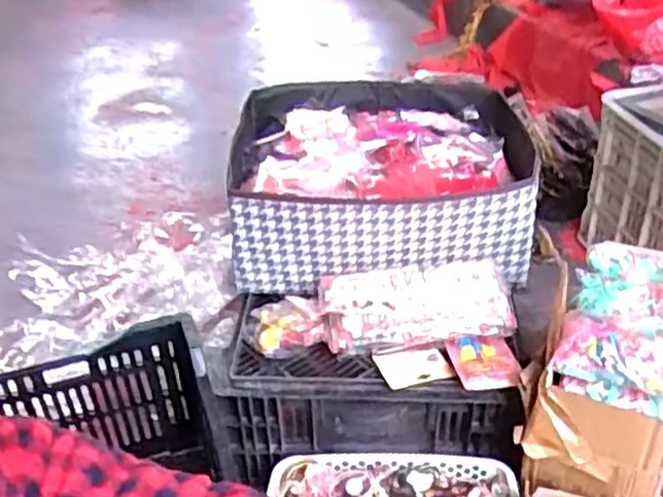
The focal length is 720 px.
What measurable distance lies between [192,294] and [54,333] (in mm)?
228

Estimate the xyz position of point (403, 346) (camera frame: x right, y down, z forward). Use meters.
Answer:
(0.090, 0.123, 0.897)

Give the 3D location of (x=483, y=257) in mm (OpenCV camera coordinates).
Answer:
(203, 12, 951)

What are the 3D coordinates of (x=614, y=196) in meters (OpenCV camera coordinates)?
(0.543, -0.101, 1.355)

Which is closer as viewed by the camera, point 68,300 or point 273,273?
point 273,273

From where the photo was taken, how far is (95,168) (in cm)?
186.7

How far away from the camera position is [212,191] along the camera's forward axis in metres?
1.605

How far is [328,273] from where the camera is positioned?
3.211ft

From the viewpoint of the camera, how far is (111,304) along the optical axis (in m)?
1.269

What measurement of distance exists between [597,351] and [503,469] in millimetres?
214

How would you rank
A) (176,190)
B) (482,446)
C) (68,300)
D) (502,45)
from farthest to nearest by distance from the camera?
(502,45) > (176,190) > (68,300) > (482,446)

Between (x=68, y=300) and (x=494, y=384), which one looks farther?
(x=68, y=300)

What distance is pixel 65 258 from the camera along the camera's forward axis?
1477 mm

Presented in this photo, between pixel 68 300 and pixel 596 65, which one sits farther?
pixel 596 65

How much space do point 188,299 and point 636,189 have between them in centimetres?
78.0

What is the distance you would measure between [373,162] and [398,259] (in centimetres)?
13.6

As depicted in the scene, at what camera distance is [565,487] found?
0.801m

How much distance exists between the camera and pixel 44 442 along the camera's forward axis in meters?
0.318

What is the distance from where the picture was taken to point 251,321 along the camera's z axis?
943 millimetres

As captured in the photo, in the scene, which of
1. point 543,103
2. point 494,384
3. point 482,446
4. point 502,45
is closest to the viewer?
point 494,384

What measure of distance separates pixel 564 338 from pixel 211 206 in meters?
1.000

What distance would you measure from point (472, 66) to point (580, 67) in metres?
0.392

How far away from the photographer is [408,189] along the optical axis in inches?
37.77
